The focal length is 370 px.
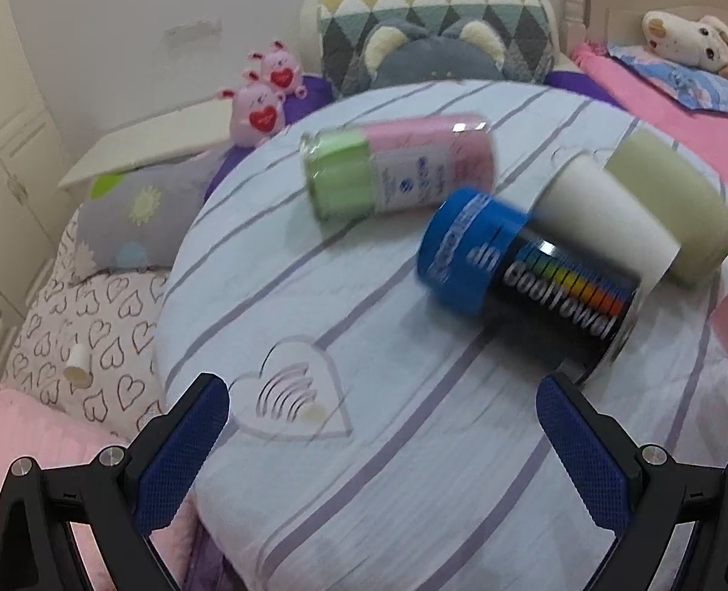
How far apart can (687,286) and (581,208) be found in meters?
0.114

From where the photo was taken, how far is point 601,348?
13.7 centimetres

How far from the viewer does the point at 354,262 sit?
9.65 inches

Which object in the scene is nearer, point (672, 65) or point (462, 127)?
point (462, 127)

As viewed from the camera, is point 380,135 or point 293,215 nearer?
point 380,135

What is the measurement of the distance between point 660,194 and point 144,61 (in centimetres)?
159.2

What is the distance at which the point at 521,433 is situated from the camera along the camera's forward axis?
0.161m

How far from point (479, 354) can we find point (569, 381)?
0.313ft

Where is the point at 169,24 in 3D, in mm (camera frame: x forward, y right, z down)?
(942, -715, -944)

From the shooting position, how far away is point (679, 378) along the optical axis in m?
0.156

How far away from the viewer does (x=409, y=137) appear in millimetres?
229

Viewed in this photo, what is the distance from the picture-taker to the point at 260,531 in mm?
149

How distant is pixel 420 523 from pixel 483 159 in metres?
0.218

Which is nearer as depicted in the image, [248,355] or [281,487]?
[281,487]

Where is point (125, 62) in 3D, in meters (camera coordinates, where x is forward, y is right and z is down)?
(1.045, -0.964, -0.891)

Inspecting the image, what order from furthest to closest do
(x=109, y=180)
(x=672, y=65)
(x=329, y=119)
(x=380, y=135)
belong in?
(x=109, y=180), (x=672, y=65), (x=329, y=119), (x=380, y=135)

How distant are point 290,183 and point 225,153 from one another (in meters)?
0.727

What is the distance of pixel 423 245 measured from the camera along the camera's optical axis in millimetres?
186

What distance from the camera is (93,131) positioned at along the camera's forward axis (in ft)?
4.228

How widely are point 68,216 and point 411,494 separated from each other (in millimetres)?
1737

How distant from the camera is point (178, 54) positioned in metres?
1.042

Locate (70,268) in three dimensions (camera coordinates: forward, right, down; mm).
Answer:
(986, -999, -68)

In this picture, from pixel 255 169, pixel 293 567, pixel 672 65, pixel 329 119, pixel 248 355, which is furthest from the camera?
pixel 672 65
